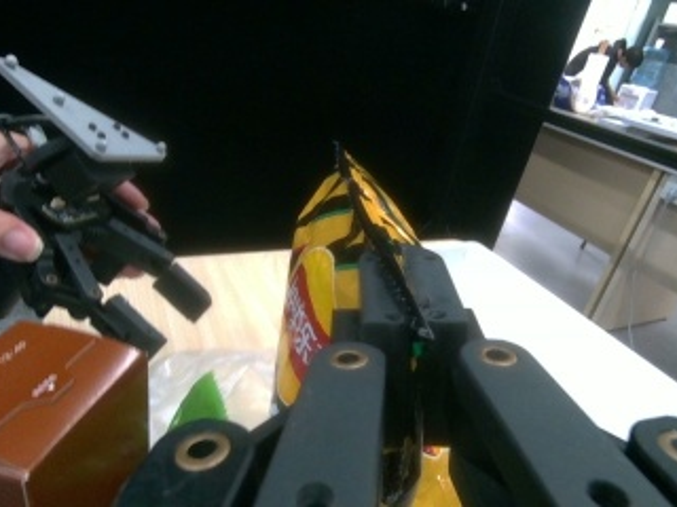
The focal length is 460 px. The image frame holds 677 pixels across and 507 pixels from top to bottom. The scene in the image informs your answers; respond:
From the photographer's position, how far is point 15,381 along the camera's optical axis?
0.142m

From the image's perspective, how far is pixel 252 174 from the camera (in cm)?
139.5

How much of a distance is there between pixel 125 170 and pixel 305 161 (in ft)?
3.870

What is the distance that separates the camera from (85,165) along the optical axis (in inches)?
10.41

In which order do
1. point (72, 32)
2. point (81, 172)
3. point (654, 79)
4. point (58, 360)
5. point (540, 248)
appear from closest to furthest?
point (58, 360)
point (81, 172)
point (72, 32)
point (540, 248)
point (654, 79)

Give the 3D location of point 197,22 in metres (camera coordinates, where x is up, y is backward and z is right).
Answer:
(0.567, -1.134, -0.344)

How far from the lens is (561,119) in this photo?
124.9cm

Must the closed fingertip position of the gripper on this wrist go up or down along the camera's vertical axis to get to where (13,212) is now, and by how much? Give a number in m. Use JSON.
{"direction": "up", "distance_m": 0.029}

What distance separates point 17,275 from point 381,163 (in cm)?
137.1

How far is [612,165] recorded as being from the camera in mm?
1631

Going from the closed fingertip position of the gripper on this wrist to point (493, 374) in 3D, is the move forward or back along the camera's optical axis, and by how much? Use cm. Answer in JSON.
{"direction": "back", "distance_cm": 4.6}

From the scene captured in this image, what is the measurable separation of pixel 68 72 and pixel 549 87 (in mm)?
1257

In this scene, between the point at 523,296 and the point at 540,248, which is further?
the point at 540,248

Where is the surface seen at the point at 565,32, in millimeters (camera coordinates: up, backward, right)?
(611, -1243, 629)

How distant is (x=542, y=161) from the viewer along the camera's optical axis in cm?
189.0

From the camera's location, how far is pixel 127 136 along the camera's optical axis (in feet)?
0.927

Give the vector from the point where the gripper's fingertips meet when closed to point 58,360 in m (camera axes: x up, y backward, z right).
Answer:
(-0.028, -0.040, -0.104)

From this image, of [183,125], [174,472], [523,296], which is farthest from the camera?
[183,125]

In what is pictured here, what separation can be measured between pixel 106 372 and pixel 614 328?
2.062 meters

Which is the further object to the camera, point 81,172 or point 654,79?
point 654,79

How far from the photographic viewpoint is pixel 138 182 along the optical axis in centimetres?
127.2

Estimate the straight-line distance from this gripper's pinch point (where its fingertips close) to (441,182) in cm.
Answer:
156.8

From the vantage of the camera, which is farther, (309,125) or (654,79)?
(654,79)

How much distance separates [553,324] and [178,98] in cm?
108.2

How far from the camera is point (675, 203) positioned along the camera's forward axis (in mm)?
1448

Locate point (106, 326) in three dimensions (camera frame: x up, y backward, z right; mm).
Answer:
(-41, -263, -131)

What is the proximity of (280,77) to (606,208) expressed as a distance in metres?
1.258
